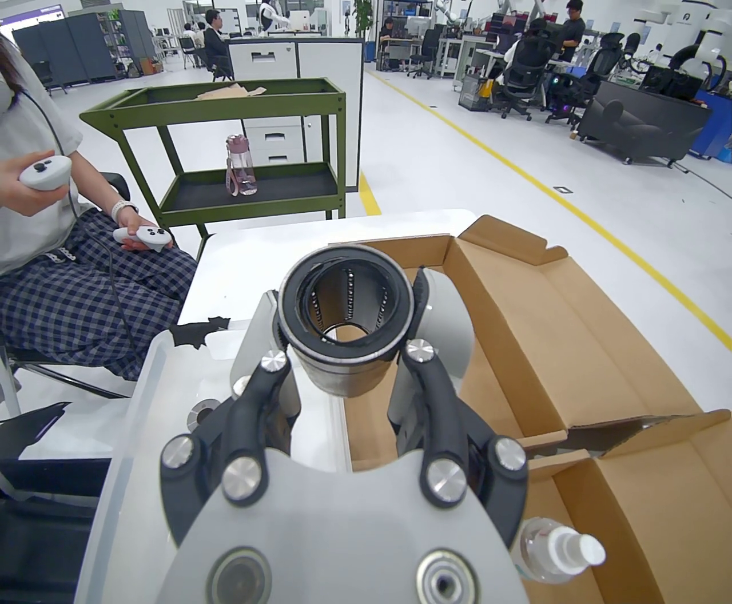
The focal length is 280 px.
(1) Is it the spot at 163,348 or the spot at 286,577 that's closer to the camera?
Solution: the spot at 286,577
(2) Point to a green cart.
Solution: 229,149
